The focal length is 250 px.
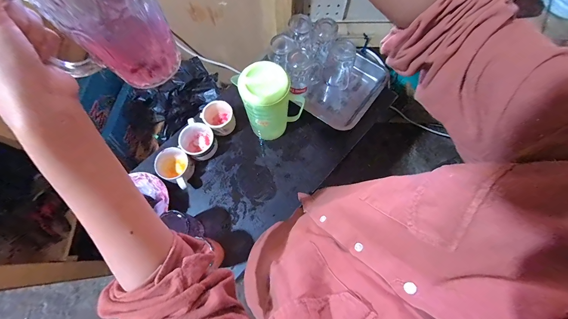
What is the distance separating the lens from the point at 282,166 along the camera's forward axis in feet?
2.233

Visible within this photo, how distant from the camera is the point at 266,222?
0.629m

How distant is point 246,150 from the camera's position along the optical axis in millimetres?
697

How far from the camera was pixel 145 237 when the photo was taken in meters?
0.229

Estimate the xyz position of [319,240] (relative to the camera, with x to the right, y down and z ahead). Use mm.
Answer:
(47, 109, 337)

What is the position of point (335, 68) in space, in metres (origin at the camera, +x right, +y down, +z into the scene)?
(0.153, -0.268, 0.745)

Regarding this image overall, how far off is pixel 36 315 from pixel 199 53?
4.569 feet

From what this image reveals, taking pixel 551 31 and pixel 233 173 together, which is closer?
pixel 233 173

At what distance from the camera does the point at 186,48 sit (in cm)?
89.9

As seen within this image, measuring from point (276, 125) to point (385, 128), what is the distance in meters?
0.276

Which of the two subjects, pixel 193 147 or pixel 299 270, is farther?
pixel 193 147

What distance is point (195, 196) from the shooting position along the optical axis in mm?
650

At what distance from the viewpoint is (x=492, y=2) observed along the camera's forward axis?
20.8cm

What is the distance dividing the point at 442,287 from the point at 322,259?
0.129 metres

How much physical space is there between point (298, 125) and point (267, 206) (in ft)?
0.772

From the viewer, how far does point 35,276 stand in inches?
21.34

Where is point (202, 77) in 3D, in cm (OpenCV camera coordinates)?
(-25.1, -25.4, 78.2)

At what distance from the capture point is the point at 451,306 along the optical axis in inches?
7.32

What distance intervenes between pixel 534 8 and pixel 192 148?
4.357ft

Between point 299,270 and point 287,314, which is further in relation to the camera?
point 299,270

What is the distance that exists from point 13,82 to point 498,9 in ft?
1.153

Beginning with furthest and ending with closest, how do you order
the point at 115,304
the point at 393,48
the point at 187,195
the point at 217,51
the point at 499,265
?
1. the point at 217,51
2. the point at 187,195
3. the point at 393,48
4. the point at 115,304
5. the point at 499,265

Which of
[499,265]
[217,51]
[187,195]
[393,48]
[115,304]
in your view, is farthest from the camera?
[217,51]
